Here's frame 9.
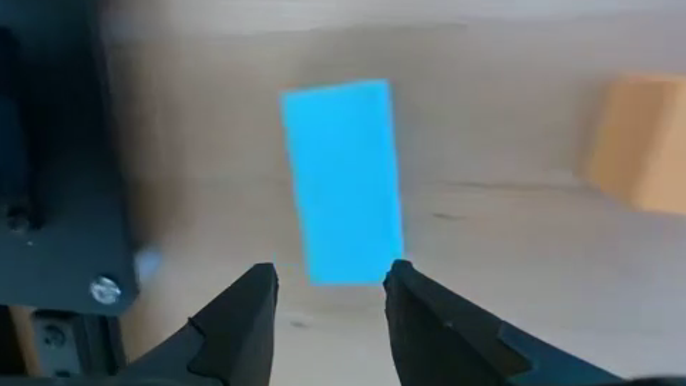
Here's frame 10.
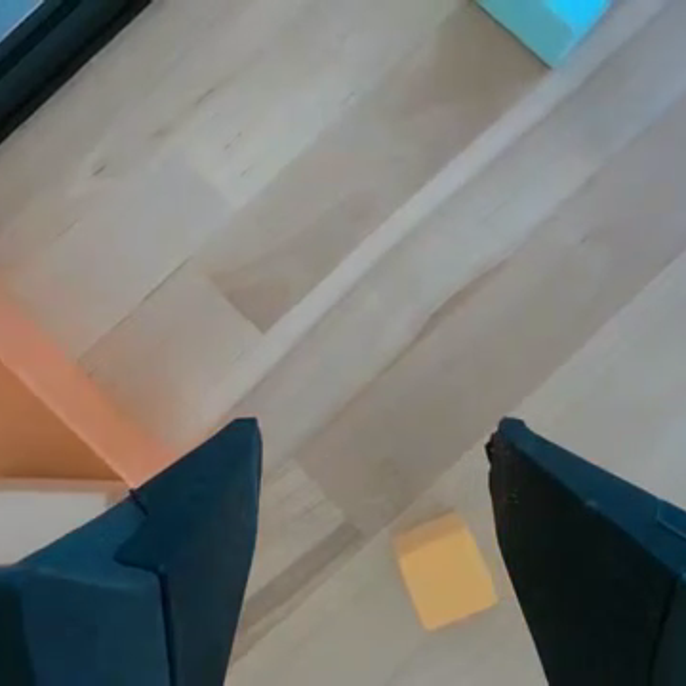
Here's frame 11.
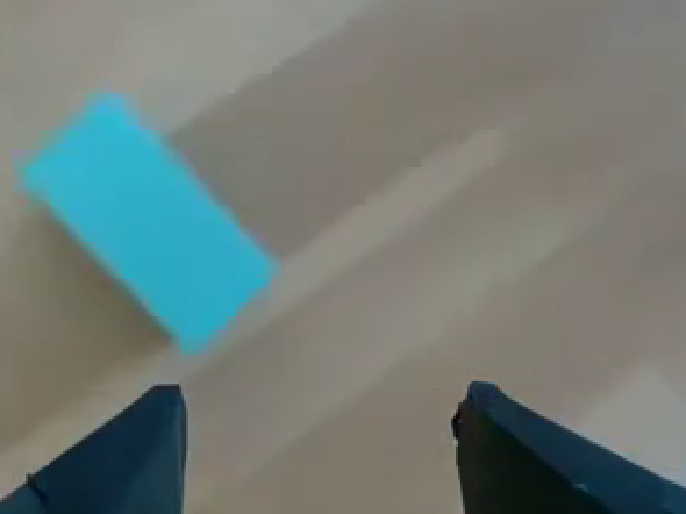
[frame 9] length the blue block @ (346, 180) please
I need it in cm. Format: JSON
{"answer_cm": 6.1}

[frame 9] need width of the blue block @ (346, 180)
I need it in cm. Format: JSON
{"answer_cm": 3.0}

